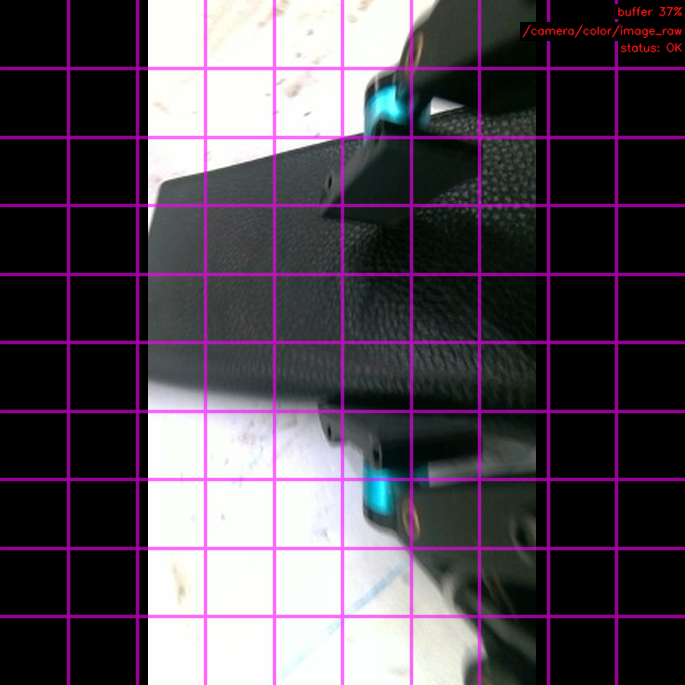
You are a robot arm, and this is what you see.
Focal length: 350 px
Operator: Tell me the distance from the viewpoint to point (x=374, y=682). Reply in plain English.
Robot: About 8.8 centimetres from the camera.
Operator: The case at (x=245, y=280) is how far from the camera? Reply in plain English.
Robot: Its depth is about 13.5 centimetres.
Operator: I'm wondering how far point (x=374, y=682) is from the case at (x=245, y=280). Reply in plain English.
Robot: Close to 12.8 centimetres.
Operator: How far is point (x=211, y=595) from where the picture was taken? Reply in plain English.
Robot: It's 11.7 centimetres away.
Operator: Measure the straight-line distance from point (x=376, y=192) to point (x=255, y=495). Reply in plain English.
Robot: The distance is about 10.2 centimetres.
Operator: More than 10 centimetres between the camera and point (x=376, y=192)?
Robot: No.
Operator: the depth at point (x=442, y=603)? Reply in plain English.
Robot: Looks like 8.6 centimetres.
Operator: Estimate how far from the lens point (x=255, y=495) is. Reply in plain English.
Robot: It's about 12.0 centimetres away.
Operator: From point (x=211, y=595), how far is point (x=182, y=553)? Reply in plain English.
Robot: That's roughly 1.9 centimetres.
